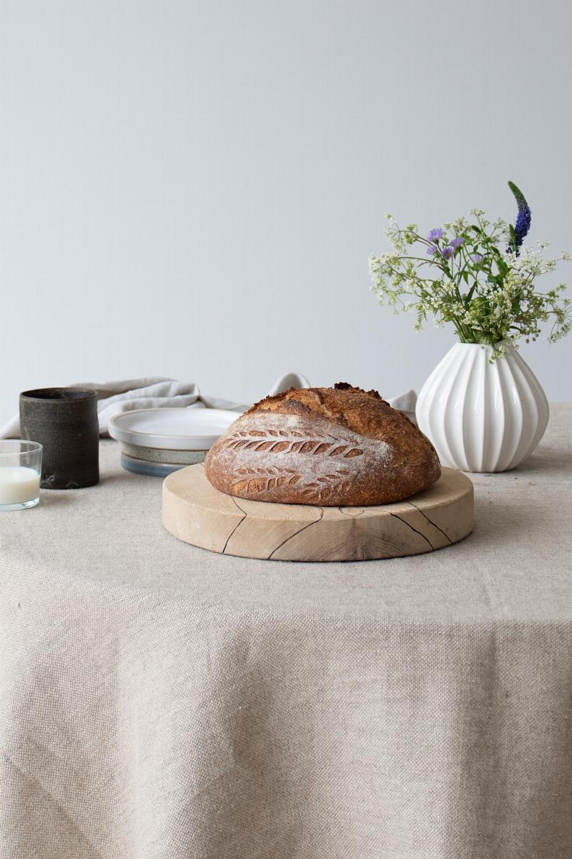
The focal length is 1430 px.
The dark ceramic cup is approximately 0.08 m in width.
The crusty bread loaf seen at (x=322, y=451) lies at roughly 1.35 m from the camera.
The distance between the lens and the bouquet of wildflowers is 1.60 m.
Measured along its longest side, the crusty bread loaf seen at (x=322, y=451) is about 0.21 m.
The object referred to as the round wooden board is roughly 0.28 m long.
In the depth comparison of the dark ceramic cup and the round wooden board, the closer one is the round wooden board.
